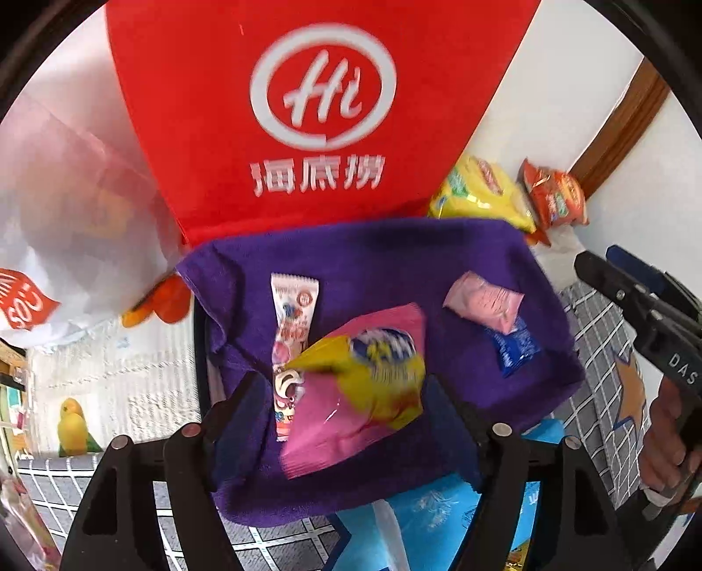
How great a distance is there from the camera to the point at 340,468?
0.544ft

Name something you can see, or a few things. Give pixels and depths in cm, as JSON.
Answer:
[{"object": "small pink packet", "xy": [483, 299], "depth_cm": 22.5}, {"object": "blue packet", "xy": [518, 347], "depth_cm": 21.0}, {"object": "long white candy packet", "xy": [294, 308], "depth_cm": 19.6}, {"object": "purple cloth", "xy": [395, 255], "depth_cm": 24.9}]

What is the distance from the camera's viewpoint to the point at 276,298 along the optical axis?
0.647ft

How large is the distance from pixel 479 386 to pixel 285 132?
0.793 ft

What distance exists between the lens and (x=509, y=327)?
207 mm

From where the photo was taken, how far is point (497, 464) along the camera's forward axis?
57 mm

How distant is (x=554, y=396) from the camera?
0.600 feet

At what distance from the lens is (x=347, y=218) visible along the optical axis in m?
0.221

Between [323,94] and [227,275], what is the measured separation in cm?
15.1

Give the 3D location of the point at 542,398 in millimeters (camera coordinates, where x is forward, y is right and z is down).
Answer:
(192, 184, 87)

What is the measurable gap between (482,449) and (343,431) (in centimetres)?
8.7

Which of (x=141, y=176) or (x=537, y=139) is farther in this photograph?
(x=537, y=139)

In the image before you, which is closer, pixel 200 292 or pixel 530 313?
pixel 200 292

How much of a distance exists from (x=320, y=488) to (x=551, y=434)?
0.173 meters

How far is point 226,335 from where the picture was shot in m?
0.182

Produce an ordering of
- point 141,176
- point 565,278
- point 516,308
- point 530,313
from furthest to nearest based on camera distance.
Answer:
1. point 565,278
2. point 530,313
3. point 516,308
4. point 141,176

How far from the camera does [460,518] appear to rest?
0.112 meters

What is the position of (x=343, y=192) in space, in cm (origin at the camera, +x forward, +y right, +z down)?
(19.4, -0.2, -8.6)
